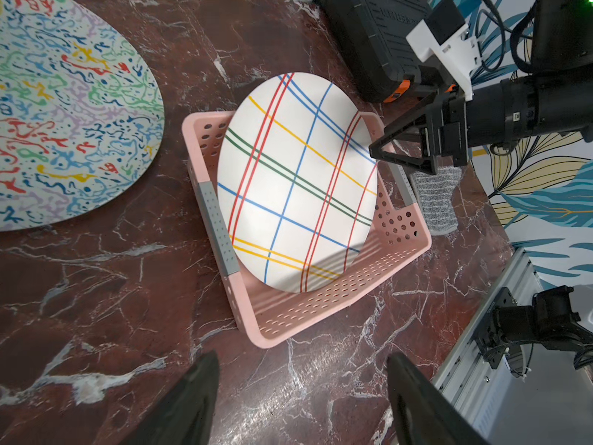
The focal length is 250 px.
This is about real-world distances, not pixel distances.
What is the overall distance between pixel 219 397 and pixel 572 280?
91.3 cm

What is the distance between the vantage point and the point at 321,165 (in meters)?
0.33

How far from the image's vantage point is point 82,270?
0.23 m

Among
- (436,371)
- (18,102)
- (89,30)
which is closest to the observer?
(18,102)

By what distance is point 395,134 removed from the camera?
282 mm

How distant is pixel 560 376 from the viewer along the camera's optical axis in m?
0.59

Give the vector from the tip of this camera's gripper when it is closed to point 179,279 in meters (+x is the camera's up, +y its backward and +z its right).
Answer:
(-0.006, -0.169, -0.125)

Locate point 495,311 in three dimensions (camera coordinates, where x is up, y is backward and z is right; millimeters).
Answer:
(-174, -515, 418)

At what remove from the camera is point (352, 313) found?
0.36m

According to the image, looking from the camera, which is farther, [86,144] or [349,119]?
[349,119]

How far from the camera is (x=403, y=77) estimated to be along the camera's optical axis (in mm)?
496

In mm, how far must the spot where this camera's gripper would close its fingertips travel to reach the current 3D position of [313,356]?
242

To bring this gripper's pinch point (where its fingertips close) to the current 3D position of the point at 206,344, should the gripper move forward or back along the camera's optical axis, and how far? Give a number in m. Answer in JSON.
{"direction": "forward", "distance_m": 0.165}

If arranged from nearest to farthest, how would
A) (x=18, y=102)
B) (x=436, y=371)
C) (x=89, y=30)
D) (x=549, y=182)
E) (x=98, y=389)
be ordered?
(x=98, y=389), (x=18, y=102), (x=89, y=30), (x=436, y=371), (x=549, y=182)

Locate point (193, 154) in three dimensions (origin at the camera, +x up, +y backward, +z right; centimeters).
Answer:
(5.6, -22.4, -9.1)

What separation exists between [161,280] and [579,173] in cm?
88.9

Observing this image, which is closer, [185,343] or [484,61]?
[185,343]

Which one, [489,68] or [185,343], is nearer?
[185,343]

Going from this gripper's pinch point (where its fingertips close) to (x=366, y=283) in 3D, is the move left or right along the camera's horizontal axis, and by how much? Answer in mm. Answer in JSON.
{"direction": "right", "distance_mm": 81}

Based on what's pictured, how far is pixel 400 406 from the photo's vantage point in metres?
0.08

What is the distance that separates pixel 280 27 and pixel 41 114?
1.287ft

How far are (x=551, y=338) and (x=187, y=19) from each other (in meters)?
0.76

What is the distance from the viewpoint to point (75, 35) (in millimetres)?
276

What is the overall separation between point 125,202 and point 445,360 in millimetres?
524

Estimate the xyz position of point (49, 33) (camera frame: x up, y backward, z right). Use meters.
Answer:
(0.185, -0.265, -0.258)

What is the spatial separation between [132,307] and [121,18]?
1.085ft

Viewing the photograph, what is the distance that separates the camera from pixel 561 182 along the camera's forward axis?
608mm
